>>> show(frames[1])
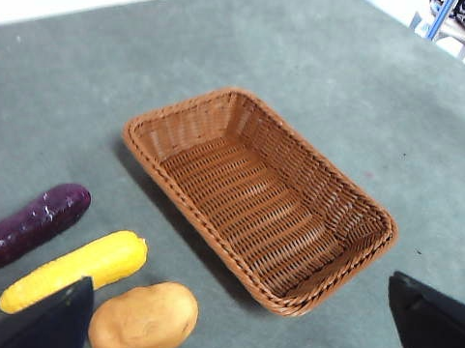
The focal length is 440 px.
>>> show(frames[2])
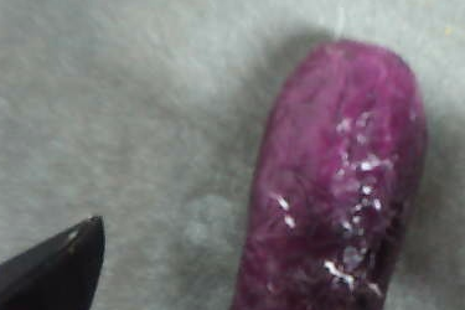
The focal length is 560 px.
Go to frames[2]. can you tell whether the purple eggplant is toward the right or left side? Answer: Right
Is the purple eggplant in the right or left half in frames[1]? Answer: Left
